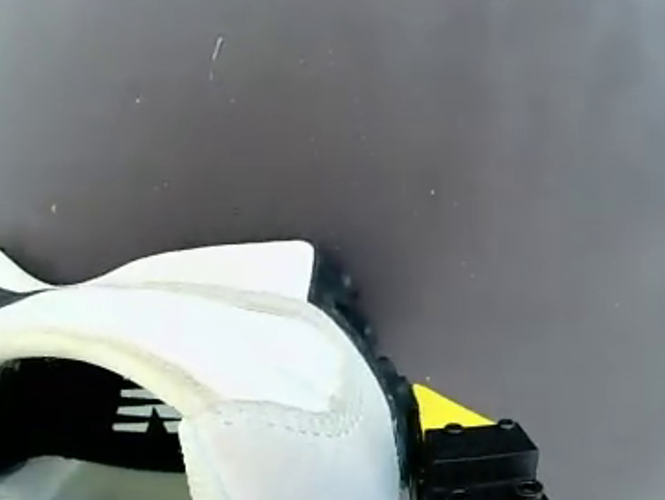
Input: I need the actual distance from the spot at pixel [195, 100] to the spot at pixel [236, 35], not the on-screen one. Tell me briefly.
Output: ~3.2 centimetres
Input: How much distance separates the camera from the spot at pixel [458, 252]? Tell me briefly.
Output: It's 14.6 centimetres away.
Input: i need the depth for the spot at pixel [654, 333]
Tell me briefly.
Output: It's roughly 15.0 centimetres from the lens.
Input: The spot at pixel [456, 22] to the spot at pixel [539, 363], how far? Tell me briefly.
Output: Around 15.5 centimetres.
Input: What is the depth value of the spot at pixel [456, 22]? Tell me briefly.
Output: The spot at pixel [456, 22] sits about 14.2 centimetres away.
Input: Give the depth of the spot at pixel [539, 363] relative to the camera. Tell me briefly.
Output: Maybe 14.9 centimetres.
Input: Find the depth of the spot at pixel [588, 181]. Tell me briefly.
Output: The spot at pixel [588, 181] sits about 14.6 centimetres away.
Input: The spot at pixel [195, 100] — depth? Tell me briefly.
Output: 14.3 centimetres from the camera.
